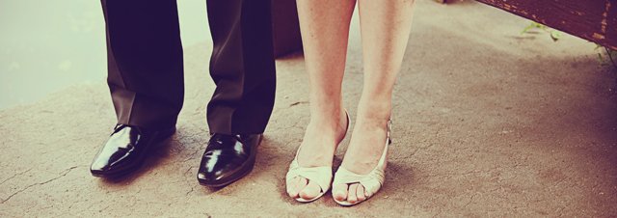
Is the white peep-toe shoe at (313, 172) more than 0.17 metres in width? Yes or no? No.
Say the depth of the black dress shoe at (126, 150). About 2.27 metres.
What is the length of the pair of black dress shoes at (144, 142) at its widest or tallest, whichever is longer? About 0.35 metres.
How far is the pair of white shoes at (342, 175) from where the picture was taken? About 2.20 metres.
